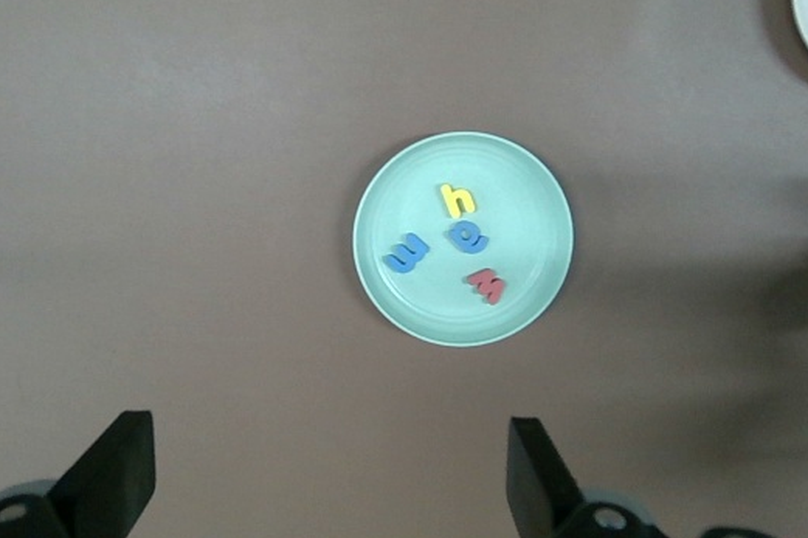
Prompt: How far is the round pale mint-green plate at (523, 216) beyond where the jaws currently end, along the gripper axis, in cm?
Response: Still 40.2cm.

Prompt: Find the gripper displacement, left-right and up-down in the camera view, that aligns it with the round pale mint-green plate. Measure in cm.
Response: It needs 15.2cm to the right and 3.0cm up.

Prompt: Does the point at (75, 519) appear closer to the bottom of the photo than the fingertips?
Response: Yes.

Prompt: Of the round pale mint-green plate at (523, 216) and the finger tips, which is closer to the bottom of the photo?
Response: The finger tips are closer to the bottom edge than the round pale mint-green plate at (523, 216).

